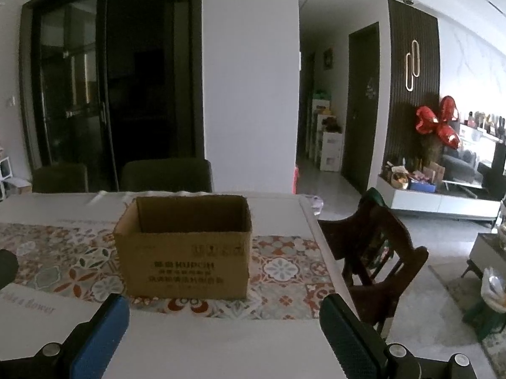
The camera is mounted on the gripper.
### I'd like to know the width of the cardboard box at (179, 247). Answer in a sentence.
Side to side, the width of the cardboard box at (179, 247) is about 22.3cm.

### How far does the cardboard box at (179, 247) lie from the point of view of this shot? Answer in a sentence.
The estimated depth of the cardboard box at (179, 247) from the camera is 40.8cm.

